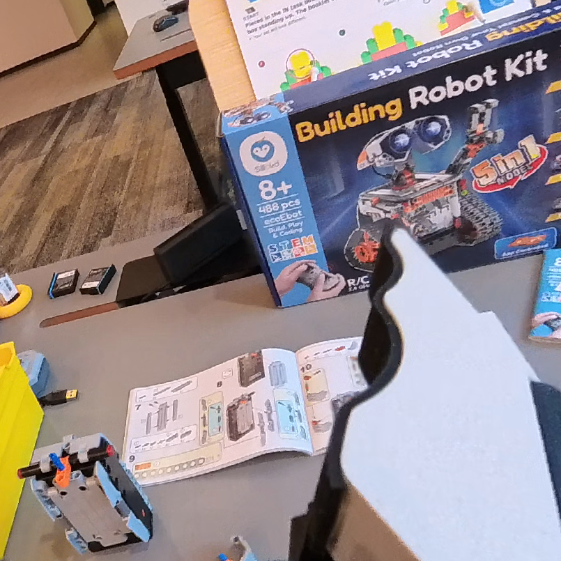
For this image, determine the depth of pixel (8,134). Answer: 437.7 centimetres
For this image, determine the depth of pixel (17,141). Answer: 414.0 centimetres
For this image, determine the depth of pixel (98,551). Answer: 45.8 centimetres
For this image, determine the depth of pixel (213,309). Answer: 68.6 centimetres
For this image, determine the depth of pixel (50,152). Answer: 364.3 centimetres
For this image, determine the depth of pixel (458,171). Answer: 56.3 centimetres
